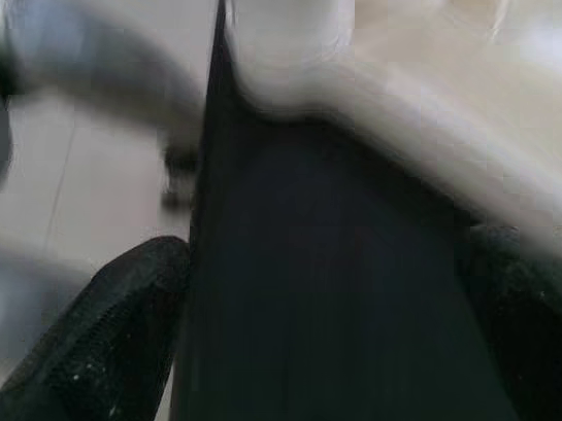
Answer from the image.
Between pixel column 282, row 139 and pixel column 119, row 266, what's the distance (mm)? Use a full sentence.
Taking depth into account, pixel column 282, row 139 and pixel column 119, row 266 are 136 millimetres apart.

Tell me the distance from the camera to pixel column 249, row 289. Report lengths in mm. Use a full sentence.
In camera coordinates, pixel column 249, row 289 has a depth of 186 millimetres.

what depth is pixel column 531, row 300 at
Report lengths in mm. Use a full sentence.
The range from the camera to pixel column 531, row 300 is 70 millimetres.

Please report the distance between the lens and pixel column 119, row 266. Report lengths in mm. Use a full sentence.
Pixel column 119, row 266 has a depth from the camera of 80 millimetres.

How far is pixel column 230, row 410 from me, looking through this camera (mm)? Use a full sentence.
The depth of pixel column 230, row 410 is 171 millimetres.

